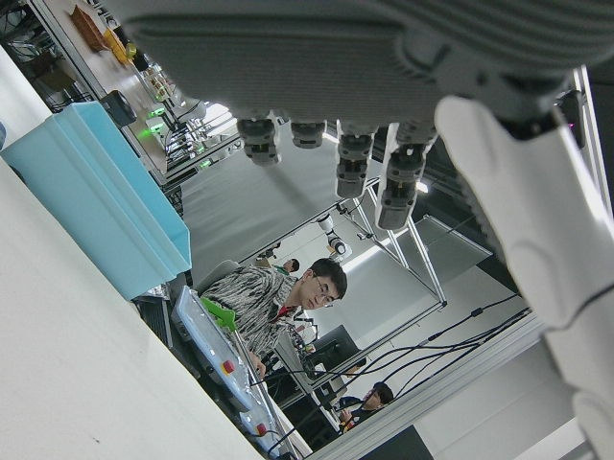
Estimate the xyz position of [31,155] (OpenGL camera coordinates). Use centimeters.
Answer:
(-40.7, 10.6, -64.9)

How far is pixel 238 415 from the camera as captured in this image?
1.04 m

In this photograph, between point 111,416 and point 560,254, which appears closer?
point 560,254

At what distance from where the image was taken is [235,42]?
0.07 metres

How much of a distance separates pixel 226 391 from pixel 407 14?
1.03 meters

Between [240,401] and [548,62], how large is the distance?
3.422 ft

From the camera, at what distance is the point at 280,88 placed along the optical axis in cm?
8.5

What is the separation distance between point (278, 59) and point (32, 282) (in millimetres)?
559

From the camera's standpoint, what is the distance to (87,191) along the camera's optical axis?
68.0 centimetres

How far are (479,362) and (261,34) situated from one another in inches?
41.05

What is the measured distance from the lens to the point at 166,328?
91.8 cm

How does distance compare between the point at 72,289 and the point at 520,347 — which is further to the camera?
the point at 520,347

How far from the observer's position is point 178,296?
104.6 cm

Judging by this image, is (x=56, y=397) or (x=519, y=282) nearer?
(x=519, y=282)

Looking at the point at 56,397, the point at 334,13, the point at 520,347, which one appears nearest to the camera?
the point at 334,13

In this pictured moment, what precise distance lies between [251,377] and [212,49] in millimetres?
1299

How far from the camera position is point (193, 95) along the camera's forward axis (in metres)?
0.09

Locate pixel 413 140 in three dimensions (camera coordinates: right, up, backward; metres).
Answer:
(0.041, 0.035, -0.175)

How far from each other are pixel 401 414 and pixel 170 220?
2.164 feet

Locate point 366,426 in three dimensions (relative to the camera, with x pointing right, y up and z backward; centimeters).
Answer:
(13.0, -44.9, -100.0)

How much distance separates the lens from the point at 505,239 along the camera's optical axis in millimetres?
80

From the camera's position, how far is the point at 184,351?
0.93 m

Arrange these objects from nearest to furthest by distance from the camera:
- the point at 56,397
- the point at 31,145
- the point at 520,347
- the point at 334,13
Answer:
the point at 334,13
the point at 56,397
the point at 31,145
the point at 520,347
